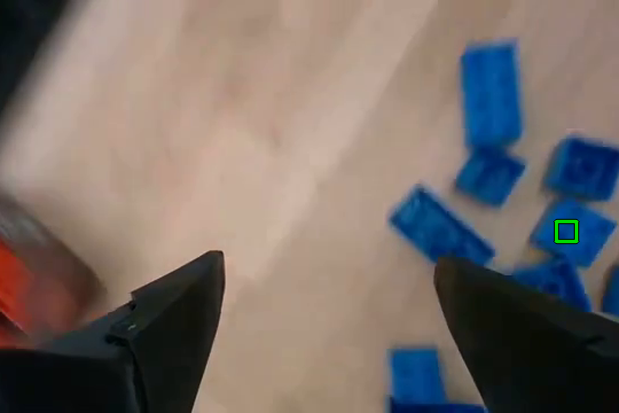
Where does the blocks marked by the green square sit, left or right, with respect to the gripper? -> right
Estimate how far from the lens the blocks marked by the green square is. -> about 23.0 centimeters
